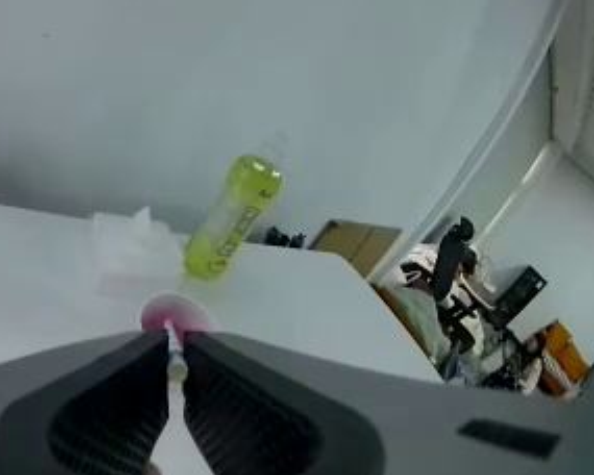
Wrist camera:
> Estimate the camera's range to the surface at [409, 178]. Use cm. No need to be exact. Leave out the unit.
126
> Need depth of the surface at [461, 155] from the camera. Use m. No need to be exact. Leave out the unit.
1.58
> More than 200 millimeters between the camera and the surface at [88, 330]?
yes
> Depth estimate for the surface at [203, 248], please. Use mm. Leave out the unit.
396
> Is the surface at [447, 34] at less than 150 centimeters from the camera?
yes
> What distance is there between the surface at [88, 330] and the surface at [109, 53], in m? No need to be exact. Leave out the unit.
0.36
